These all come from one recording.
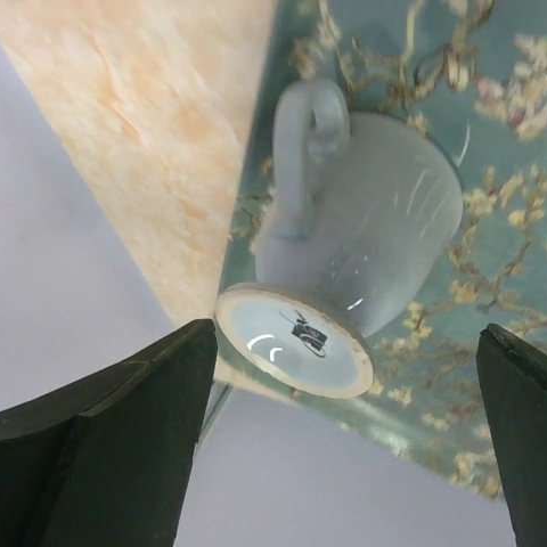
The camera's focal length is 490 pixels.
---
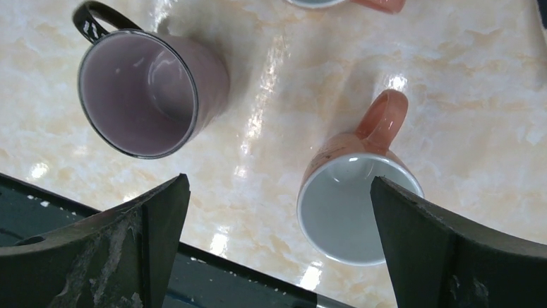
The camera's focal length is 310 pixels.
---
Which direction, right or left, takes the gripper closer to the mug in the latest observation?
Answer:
Left.
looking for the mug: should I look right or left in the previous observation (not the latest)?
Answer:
Right.
